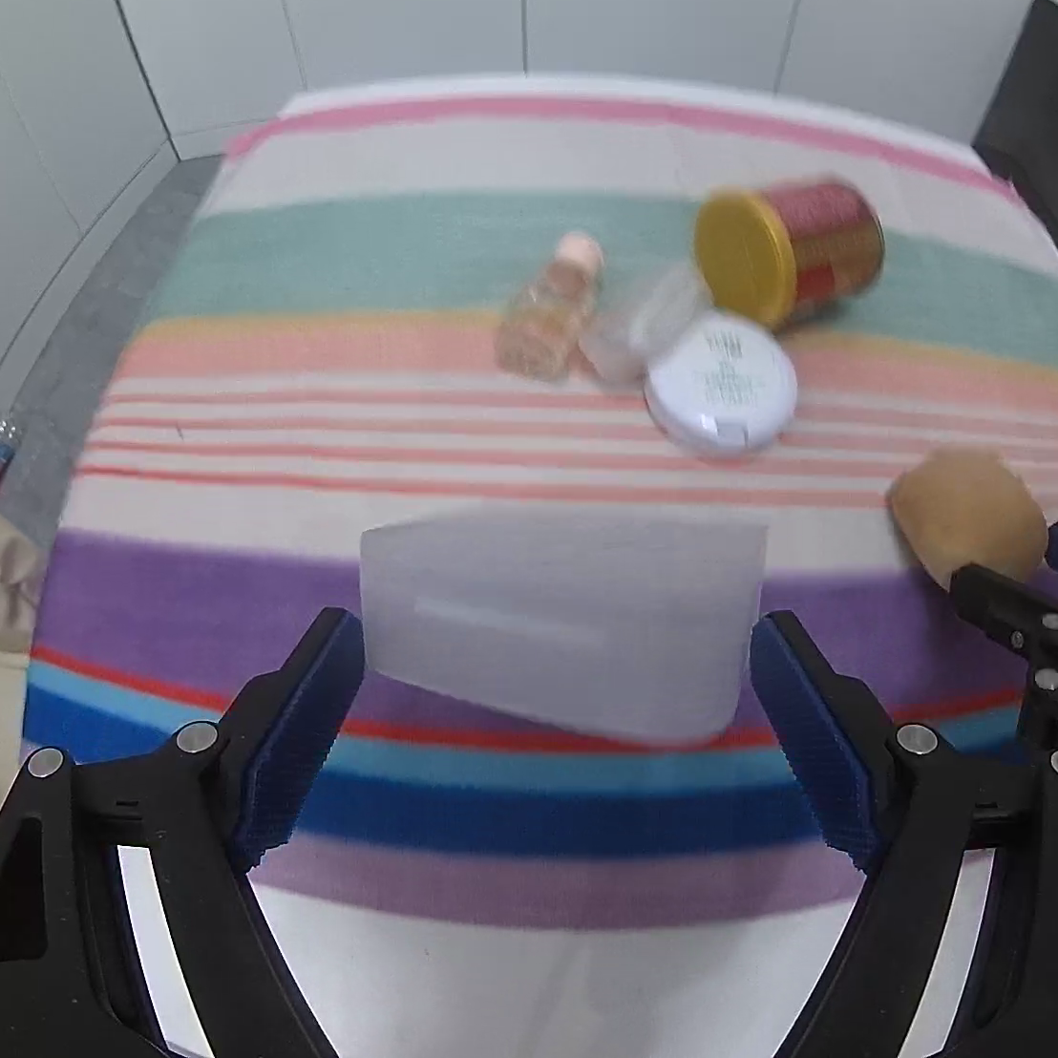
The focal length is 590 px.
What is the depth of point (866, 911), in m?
0.04
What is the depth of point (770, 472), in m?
0.20
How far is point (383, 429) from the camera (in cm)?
20.6
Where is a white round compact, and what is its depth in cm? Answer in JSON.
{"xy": [719, 392], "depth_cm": 19.6}
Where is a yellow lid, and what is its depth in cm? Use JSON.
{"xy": [746, 259], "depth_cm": 20.3}
